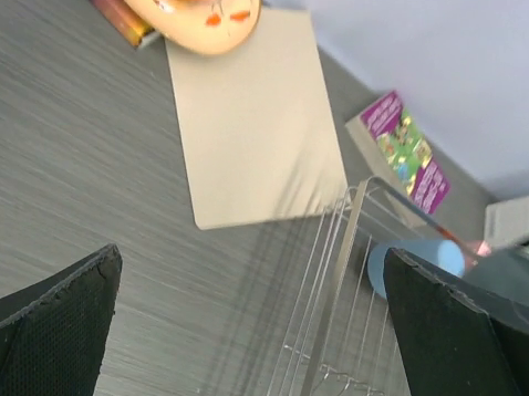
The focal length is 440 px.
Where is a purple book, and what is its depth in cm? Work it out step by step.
Position in the image: (406, 152)
Edges: (376, 101), (439, 203)
Size in the image = √((439 − 376)² + (203 − 101)²) = 120 px
Actual size ≈ 19.6 cm
Distance from the camera = focal length × actual size ÷ size in the image = 440 × 19.6 ÷ 120 = 71.9 cm
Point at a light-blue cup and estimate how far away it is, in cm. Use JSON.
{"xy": [444, 253], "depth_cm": 51.9}
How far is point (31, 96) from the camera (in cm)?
42.5
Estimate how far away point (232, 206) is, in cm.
52.0
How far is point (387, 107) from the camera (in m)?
0.699
